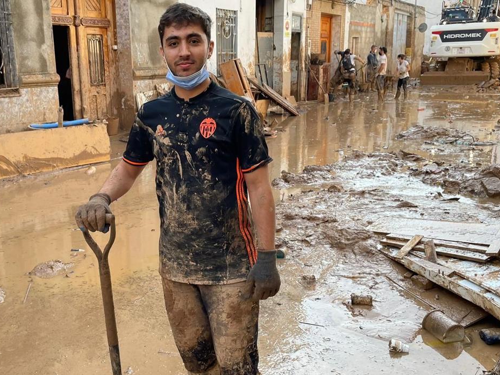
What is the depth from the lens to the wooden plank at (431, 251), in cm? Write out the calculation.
Opposite edges: (428, 238), (432, 262)
True size across the line of sight: about 19.7 cm
Apparent size = sqrt((432 - 428)^2 + (262 - 238)^2) = 24 px
Focal length: about 540 px
Distance from the camera = focal length * true size / apparent size = 540 * 19.7 / 24 = 443.2 cm
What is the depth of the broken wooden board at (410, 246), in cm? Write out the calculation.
Opposite edges: (397, 257), (420, 235)
True size across the line of sight: about 27.5 cm
Apparent size = sqrt((420 - 397)^2 + (257 - 235)^2) = 32 px
Distance from the camera = focal length * true size / apparent size = 540 * 27.5 / 32 = 464.1 cm
